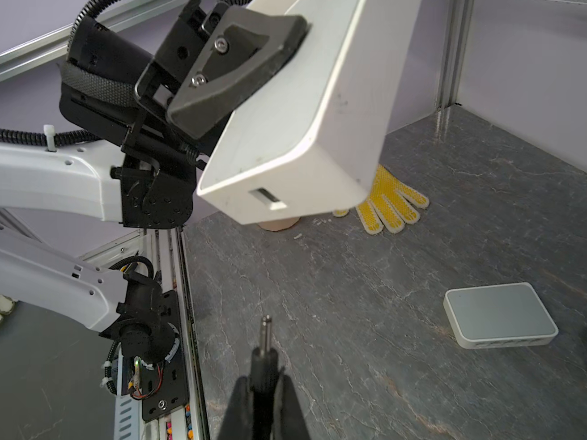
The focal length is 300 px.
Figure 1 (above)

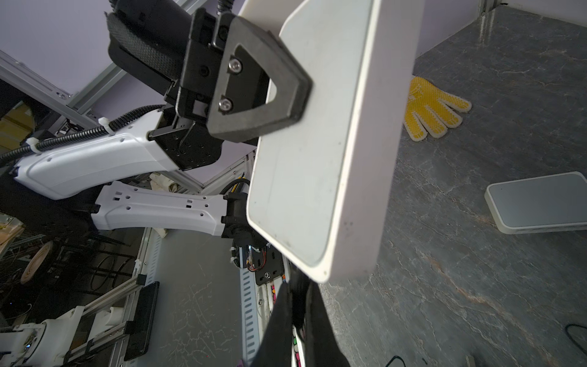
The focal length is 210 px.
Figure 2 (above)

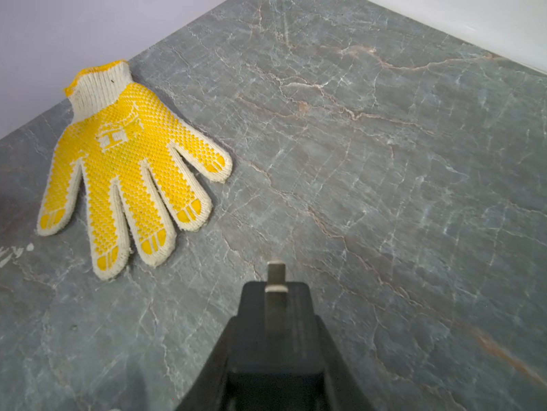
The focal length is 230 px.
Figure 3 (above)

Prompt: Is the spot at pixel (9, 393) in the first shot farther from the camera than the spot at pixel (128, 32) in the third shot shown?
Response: yes

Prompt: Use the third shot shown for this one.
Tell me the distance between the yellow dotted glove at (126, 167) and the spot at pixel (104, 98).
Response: around 10.0 centimeters

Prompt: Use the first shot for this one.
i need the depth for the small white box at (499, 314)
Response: around 41.5 centimeters

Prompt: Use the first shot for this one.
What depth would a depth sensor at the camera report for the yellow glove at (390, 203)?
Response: around 59.2 centimeters

